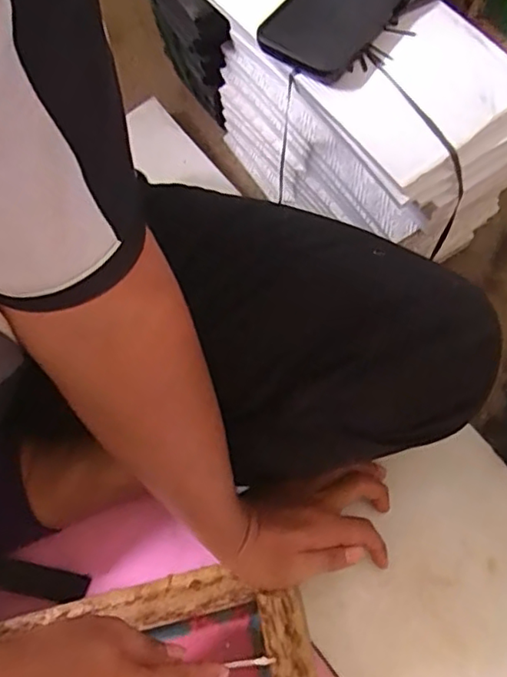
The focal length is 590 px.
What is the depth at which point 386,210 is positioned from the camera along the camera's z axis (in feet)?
1.656

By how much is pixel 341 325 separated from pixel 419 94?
0.197 m

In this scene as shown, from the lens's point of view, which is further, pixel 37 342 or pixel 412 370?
pixel 412 370

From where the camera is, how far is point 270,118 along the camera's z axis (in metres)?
0.576

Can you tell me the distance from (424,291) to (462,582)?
0.284 metres

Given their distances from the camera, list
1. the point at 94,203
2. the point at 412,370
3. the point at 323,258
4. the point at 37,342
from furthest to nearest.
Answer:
1. the point at 323,258
2. the point at 412,370
3. the point at 37,342
4. the point at 94,203

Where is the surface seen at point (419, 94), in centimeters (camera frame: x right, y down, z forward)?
(13.1, -19.1, 43.5)

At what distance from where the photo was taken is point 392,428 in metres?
0.427

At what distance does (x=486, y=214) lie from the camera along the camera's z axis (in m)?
0.576

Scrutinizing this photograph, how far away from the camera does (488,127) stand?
422mm

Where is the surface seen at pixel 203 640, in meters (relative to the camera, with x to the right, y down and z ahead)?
(-0.040, 0.264, 0.541)

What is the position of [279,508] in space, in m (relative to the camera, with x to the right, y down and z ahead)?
(0.025, 0.144, 0.511)

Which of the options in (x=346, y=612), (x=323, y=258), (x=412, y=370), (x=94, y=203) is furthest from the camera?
(x=346, y=612)

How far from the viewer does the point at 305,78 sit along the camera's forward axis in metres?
0.448

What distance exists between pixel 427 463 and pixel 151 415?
291 mm

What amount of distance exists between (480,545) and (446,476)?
6.8cm

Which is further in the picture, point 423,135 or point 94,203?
point 423,135

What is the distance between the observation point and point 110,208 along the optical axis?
290mm

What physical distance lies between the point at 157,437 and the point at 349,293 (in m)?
0.163

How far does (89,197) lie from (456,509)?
434mm

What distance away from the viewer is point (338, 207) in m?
0.561

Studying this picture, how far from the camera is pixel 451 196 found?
1.466 feet

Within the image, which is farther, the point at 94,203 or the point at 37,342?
the point at 37,342
